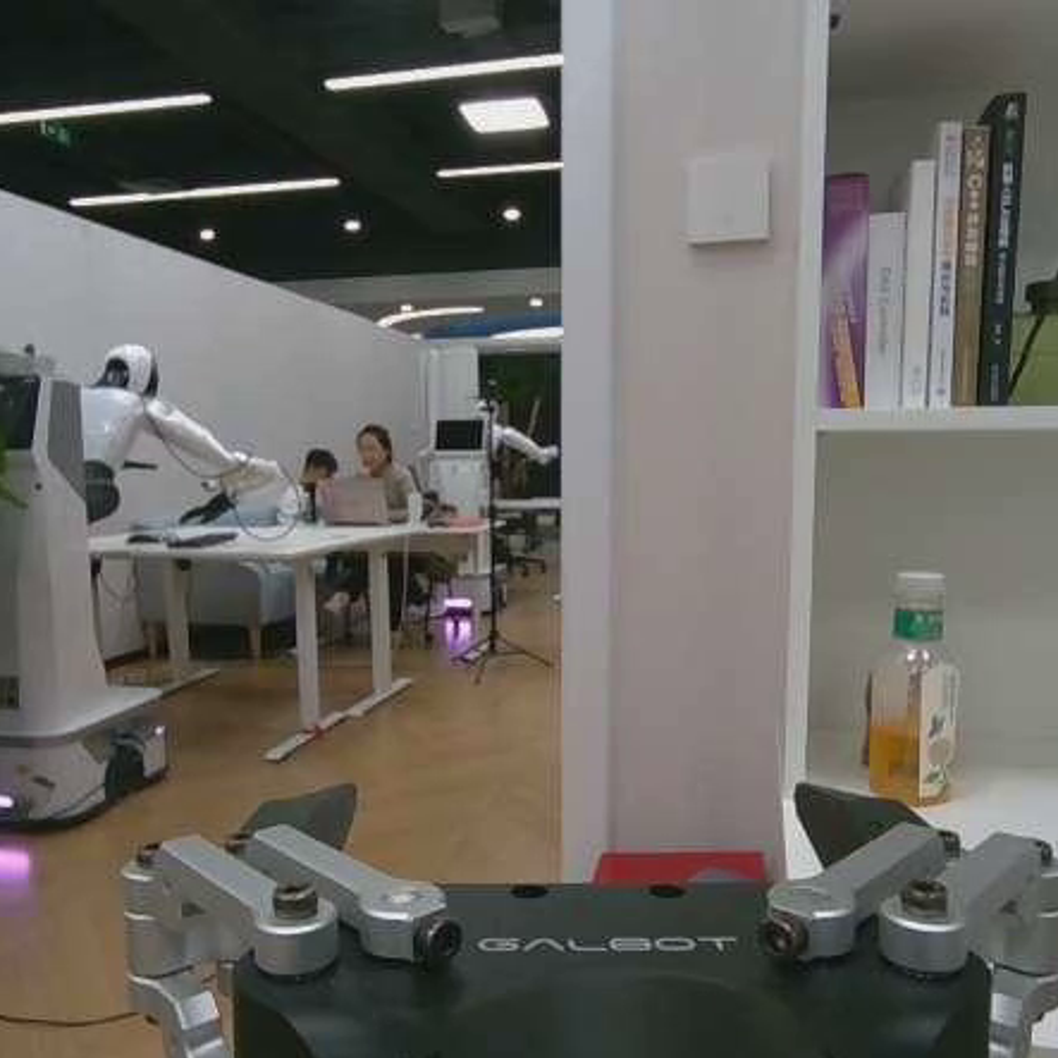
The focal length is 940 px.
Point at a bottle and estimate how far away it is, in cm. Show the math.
Position in the image: (915, 686)
Opposite edges: (870, 686), (958, 690)
Span in pixels = √((958 - 870)² + (690 - 686)²) = 88 px
Actual span ≈ 7.3 cm
Distance from the camera = focal length × actual span / span in pixels = 940 × 7.3 / 88 = 78.0 cm
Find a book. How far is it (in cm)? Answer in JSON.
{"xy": [889, 228], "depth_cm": 81.5}
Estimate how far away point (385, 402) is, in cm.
663.7
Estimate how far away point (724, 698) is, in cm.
110.0
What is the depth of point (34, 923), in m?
2.15
